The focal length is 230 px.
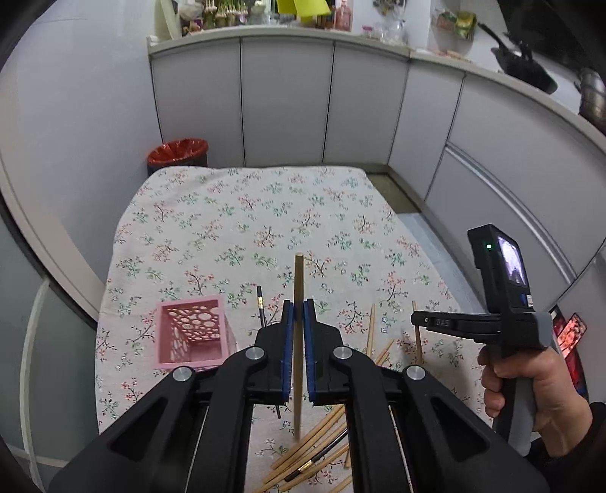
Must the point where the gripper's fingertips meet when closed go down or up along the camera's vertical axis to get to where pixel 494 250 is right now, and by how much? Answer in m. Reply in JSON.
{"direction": "up", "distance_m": 0.035}

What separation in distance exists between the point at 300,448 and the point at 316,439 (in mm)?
22

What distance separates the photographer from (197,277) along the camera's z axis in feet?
1.171

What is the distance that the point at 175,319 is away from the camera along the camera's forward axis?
23.2cm

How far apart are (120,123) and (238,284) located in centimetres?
68.5

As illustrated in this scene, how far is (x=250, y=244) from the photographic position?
41.4 cm

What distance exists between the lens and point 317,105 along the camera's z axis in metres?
0.918

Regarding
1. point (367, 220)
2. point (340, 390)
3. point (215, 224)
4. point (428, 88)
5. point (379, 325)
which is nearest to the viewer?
point (340, 390)

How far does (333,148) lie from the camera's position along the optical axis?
1.100 metres

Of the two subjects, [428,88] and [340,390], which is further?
[428,88]

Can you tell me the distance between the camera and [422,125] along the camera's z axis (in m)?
0.854

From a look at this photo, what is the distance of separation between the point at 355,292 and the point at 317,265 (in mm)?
79

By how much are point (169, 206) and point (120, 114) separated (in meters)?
0.444

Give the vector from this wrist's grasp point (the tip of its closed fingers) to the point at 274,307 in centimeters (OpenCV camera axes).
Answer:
(-3.6, 4.8, 20.3)

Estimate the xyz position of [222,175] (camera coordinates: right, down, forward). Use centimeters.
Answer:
(-19.9, -19.6, 56.1)

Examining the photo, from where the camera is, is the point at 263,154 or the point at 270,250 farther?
the point at 263,154

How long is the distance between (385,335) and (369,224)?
242 mm

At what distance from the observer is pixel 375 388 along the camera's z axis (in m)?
0.060

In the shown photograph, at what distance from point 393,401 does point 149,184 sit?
2.041 feet

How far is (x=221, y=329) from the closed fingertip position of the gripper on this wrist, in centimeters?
11.0

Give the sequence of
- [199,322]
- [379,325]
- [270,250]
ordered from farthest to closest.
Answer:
[270,250], [379,325], [199,322]

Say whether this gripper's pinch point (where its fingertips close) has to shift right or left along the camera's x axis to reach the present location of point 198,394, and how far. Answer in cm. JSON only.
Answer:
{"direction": "left", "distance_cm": 3.2}

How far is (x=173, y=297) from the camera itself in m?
0.327

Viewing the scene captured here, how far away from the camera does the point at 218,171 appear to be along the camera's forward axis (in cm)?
56.2

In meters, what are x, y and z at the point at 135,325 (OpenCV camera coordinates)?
(-0.253, 0.116, 0.283)

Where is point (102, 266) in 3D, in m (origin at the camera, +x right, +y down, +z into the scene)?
(-0.521, 0.040, 0.455)
